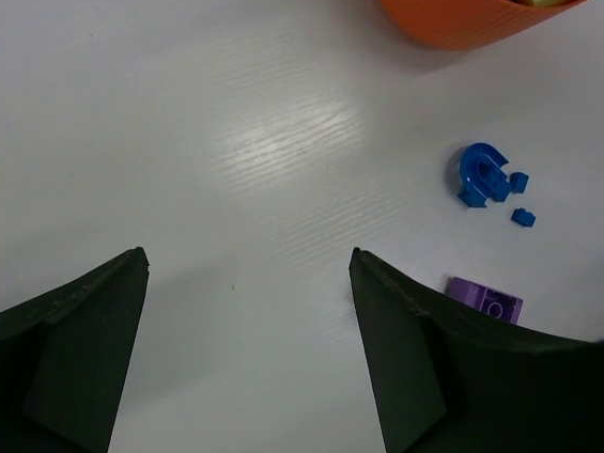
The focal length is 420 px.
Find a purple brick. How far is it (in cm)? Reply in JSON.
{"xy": [485, 297], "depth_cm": 32.2}
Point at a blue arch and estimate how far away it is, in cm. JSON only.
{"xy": [481, 174], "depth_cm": 32.8}
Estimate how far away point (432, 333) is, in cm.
7.9
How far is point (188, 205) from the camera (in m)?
0.29
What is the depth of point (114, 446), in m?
0.28
